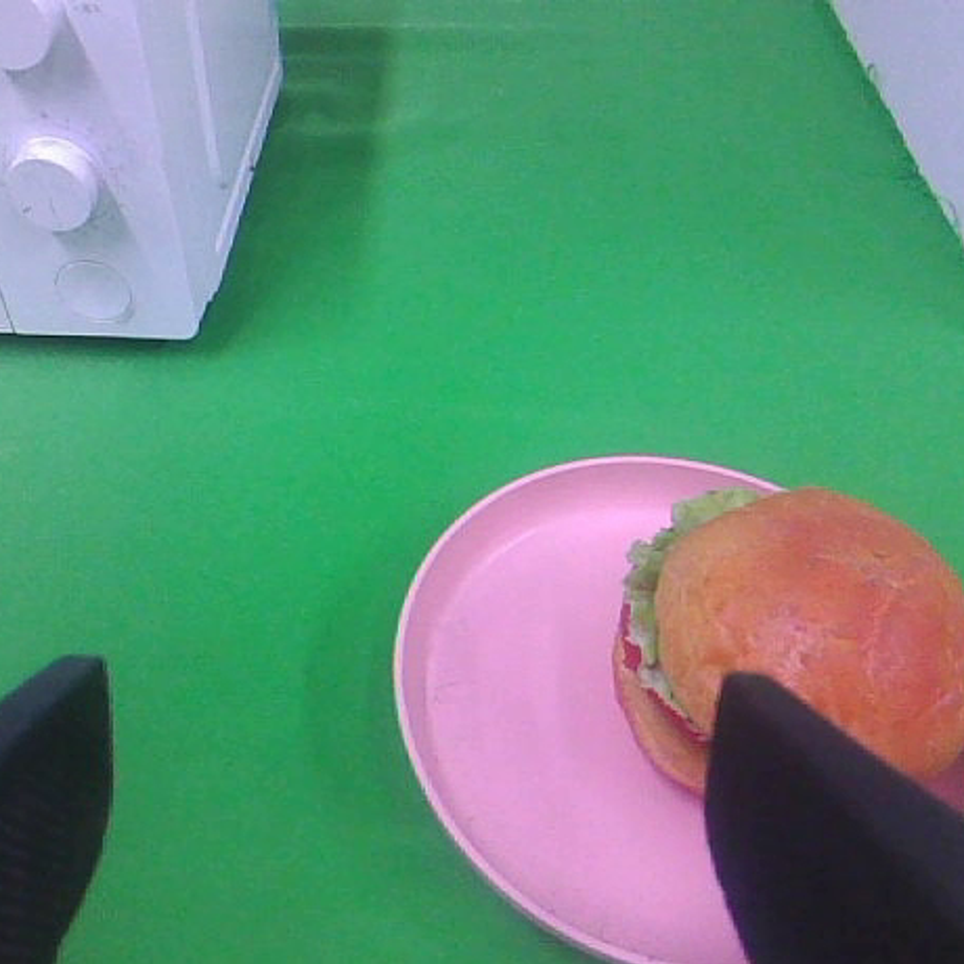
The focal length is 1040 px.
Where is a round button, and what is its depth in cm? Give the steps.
Position in the image: (93, 288)
Edges: (57, 291), (130, 291)
Apparent size = 130 - 57 = 73 px
Physical size ≈ 3.6 cm
Distance from the camera = focal length * physical size / apparent size = 1040 * 3.6 / 73 = 51.3 cm
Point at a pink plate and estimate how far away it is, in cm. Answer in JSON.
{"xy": [531, 765], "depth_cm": 37.5}
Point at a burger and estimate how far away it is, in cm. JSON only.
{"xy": [805, 587], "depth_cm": 31.9}
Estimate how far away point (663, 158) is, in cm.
66.6
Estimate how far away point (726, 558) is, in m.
0.335
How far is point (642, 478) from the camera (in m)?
0.447
